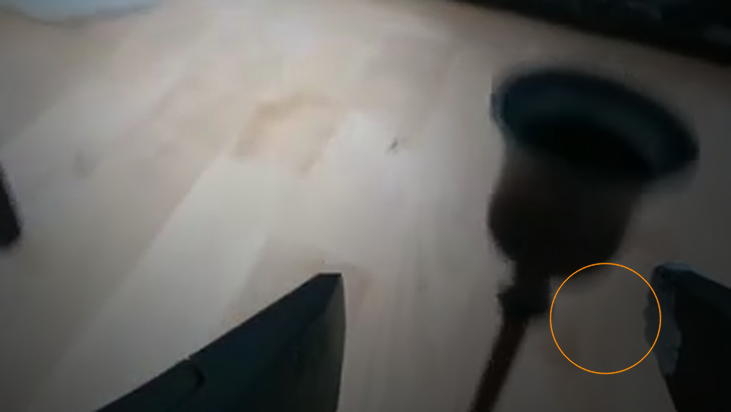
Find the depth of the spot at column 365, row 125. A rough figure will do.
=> 377 mm
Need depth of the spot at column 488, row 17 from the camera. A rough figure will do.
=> 491 mm
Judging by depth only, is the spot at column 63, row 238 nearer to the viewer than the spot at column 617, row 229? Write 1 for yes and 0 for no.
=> 0
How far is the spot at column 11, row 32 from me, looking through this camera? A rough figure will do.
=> 409 mm
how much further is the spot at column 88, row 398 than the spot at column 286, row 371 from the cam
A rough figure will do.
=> 167 mm
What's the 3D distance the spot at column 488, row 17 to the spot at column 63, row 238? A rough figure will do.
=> 330 mm
